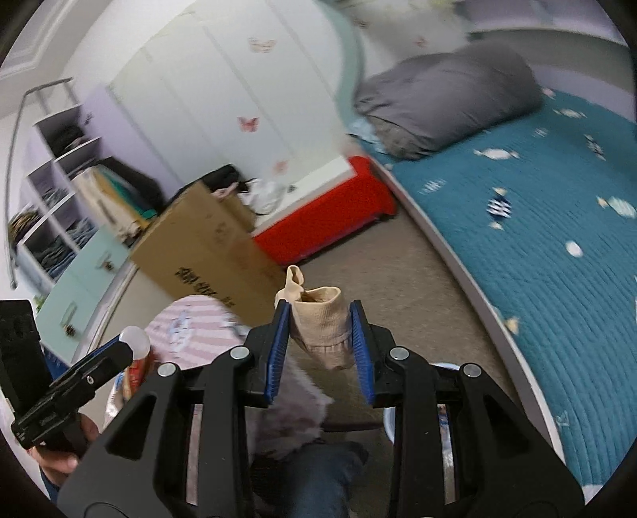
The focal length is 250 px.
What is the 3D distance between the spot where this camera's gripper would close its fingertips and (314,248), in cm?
133.1

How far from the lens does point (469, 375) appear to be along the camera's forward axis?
0.204 feet

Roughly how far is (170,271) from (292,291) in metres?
1.136

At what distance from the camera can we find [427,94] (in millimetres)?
751

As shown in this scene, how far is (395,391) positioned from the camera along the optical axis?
65 millimetres

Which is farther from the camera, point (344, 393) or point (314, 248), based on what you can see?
point (314, 248)

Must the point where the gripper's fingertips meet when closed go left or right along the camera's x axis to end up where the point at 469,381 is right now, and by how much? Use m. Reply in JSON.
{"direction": "right", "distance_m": 0.047}

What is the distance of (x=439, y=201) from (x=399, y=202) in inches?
32.36

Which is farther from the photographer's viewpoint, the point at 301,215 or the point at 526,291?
the point at 301,215

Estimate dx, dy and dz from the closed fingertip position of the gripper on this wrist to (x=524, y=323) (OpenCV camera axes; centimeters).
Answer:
(37.2, 10.5, 18.5)

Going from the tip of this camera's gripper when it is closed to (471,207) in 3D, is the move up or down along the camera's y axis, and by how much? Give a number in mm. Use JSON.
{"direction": "up", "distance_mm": 142}

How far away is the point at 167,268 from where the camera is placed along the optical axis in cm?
100.2

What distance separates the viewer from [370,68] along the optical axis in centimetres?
116.6

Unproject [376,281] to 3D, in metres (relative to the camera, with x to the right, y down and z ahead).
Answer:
(0.272, 0.173, 1.155)

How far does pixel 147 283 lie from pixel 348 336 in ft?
4.239

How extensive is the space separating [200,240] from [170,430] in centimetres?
102.1

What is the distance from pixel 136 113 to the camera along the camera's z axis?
1.112 meters

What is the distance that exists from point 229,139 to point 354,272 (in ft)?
3.603

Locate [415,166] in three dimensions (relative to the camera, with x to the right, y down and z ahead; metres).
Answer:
(0.362, -0.301, 0.858)

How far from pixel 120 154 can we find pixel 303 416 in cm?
181.7

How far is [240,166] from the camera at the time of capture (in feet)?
4.830

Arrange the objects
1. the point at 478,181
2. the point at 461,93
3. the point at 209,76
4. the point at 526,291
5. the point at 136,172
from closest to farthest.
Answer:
the point at 526,291, the point at 478,181, the point at 461,93, the point at 209,76, the point at 136,172

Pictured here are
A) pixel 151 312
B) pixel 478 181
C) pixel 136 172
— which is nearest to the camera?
pixel 478 181

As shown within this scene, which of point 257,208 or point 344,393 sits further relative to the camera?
point 257,208

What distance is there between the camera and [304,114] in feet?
4.348

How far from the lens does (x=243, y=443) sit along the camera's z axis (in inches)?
1.83

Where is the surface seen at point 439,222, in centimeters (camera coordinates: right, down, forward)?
(33.3, -6.4, 62.7)
